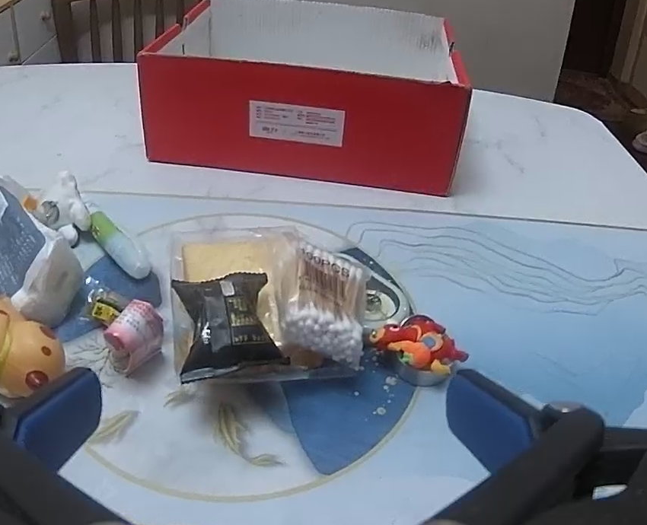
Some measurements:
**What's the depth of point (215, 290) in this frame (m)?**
about 0.32 m

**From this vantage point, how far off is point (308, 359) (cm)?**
about 33 cm

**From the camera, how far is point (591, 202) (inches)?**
about 21 in

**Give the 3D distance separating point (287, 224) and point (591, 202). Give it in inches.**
about 12 in

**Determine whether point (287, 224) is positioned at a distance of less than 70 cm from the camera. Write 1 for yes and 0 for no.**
1

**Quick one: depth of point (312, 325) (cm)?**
about 31 cm

